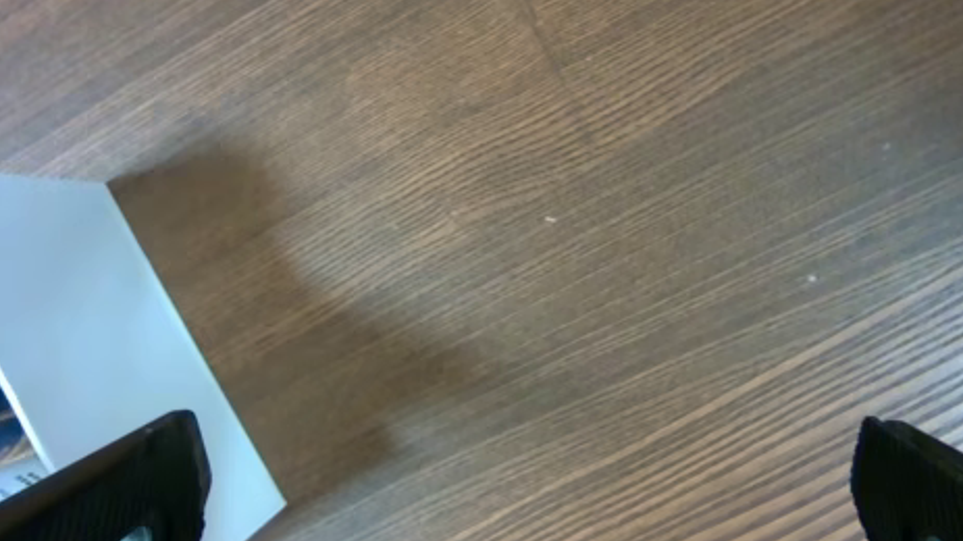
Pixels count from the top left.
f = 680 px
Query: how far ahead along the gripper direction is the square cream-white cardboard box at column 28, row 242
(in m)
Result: 0.17
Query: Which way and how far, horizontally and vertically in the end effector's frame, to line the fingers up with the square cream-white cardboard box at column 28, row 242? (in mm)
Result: left 213 and down 58
